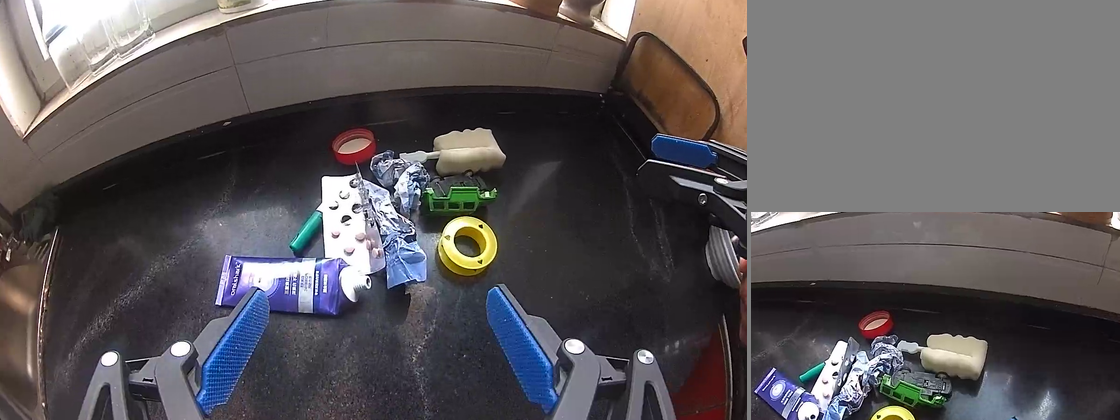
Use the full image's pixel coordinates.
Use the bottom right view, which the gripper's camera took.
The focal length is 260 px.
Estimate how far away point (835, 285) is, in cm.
44.1
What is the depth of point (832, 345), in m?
0.404
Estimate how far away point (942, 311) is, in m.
0.406
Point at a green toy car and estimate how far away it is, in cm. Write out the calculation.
Location: (916, 389)
Edges: (878, 383), (950, 395)
Size in pixels = sqrt((950 - 878)^2 + (395 - 383)^2) = 73 px
Real size ≈ 8.9 cm
Depth = focal length * real size / size in pixels = 260 * 8.9 / 73 = 31.7 cm
